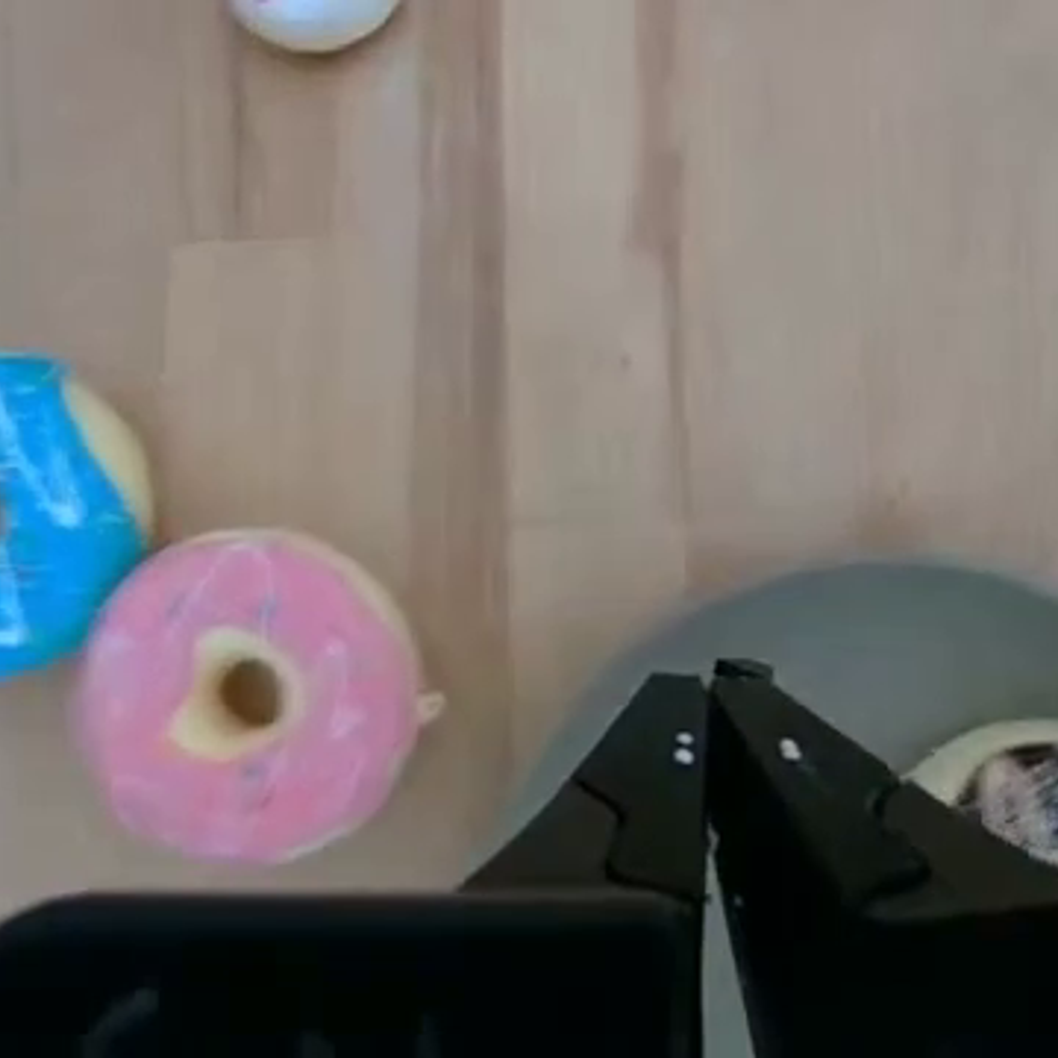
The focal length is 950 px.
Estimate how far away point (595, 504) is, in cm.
25.3
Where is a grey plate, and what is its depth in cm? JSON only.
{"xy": [915, 648], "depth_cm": 24.6}
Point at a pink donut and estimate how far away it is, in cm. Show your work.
Pixel: (257, 706)
Opposite edges: (96, 771), (401, 619)
Size in the image = √((401 − 96)² + (771 − 619)²) = 341 px
True size ≈ 8.0 cm
Distance = focal length × true size ÷ size in the image = 950 × 8.0 ÷ 341 = 22.3 cm
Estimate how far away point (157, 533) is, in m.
0.256
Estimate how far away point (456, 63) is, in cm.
25.9
